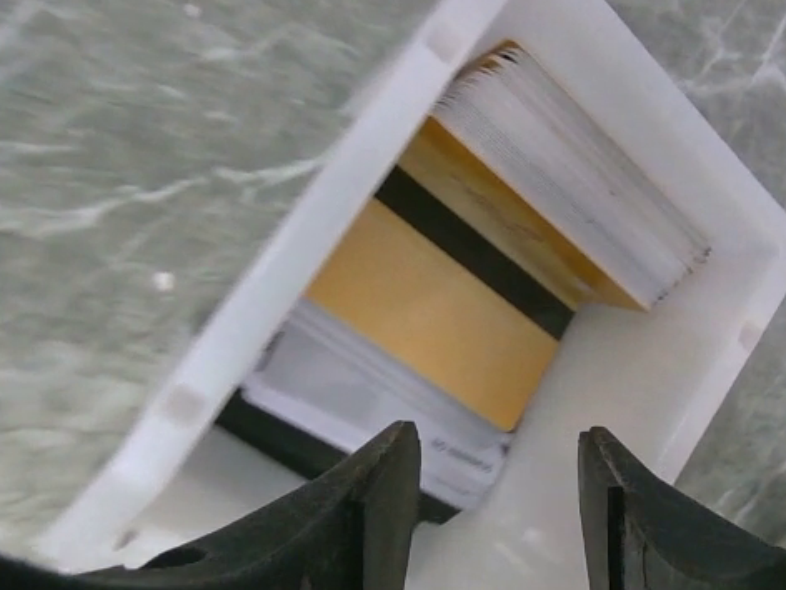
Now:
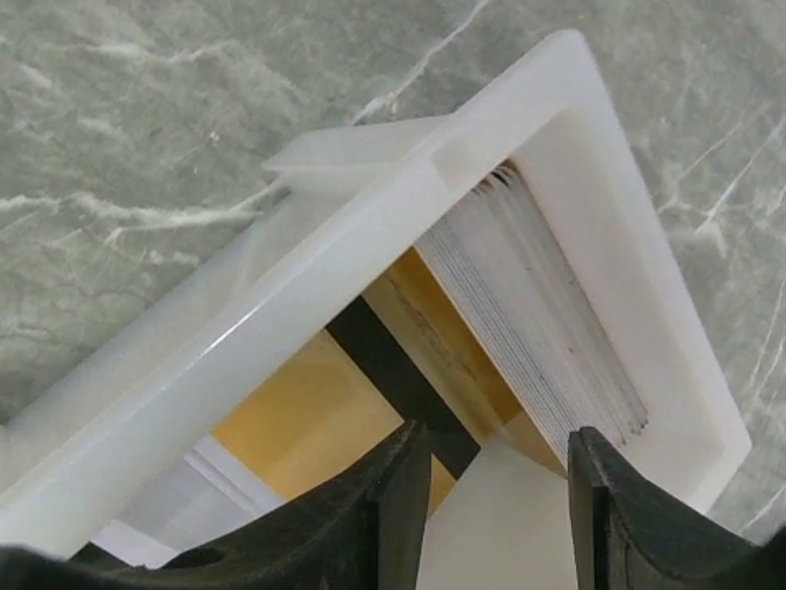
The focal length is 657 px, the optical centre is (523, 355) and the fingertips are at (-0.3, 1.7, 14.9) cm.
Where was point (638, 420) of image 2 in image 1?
[700, 249]
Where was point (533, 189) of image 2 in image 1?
[538, 58]
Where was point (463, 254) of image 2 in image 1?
[492, 127]
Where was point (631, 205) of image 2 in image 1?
[619, 43]
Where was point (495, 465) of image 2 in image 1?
[592, 327]
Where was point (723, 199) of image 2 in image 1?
[776, 38]
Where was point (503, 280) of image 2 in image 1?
[533, 144]
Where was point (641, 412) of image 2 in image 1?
[700, 241]
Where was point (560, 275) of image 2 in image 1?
[584, 128]
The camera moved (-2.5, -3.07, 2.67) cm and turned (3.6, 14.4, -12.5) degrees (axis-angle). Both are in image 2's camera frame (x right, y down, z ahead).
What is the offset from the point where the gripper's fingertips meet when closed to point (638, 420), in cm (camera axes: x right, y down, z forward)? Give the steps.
Same point in image 1: (700, 249)
Lens distortion: small
With the camera's turn undone = (700, 249) rotated by (-3.6, -14.4, 12.5) degrees = (545, 315)
Parallax in y = 315 − 420 = -105 px
Pixels from centre = 315 − 355 = -40 px
Depth = (focal length × move down − pixels from centre × move ahead) ÷ parallax = (657 × (-3.07) − (-40) × 2.67) ÷ (-105) = (-2016.99 − (-106.8)) ÷ (-105) = -1910.19 ÷ (-105) = 18.2 cm
Right of the camera = (x − centre x) × depth ÷ focal length = (638 − 523) × 18.2 ÷ 657 = 3.2 cm
Down from the camera = (y − centre y) × depth ÷ focal length = (420 − 355) × 18.2 ÷ 657 = 1.8 cm
From the fingertips = (right, down, depth) − fingertips = (3.2, 1.8, 18.2) − (-0.3, 1.7, 14.9) = (3.5, 0.1, 3.3) cm
Between the fingers? no
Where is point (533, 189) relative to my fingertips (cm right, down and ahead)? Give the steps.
Same point in image 1: (538, 58)
Lens distortion: small
With the camera's turn undone = (538, 58) rotated by (-3.6, -14.4, 12.5) degrees = (433, 95)
Parallax in x = 433 − 533 = -100 px
Pixels from centre = 433 − 523 = -90 px
Depth = (focal length × move right − pixels from centre × move ahead) ÷ parallax = (657 × (-2.5) − (-90) × 2.67) ÷ (-100) = (-1642.5 − (-240.3)) ÷ (-100) = -1402.2 ÷ (-100) = 14.0 cm
Right of the camera = (x − centre x) × depth ÷ focal length = (533 − 523) × 14.0 ÷ 657 = 0.2 cm
Down from the camera = (y − centre y) × depth ÷ focal length = (189 − 355) × 14.0 ÷ 657 = -3.5 cm
From the fingertips = (right, down, depth) − fingertips = (0.2, -3.5, 14.0) − (-0.3, 1.7, 14.9) = (0.5, -5.2, -0.9) cm
Between the fingers? no
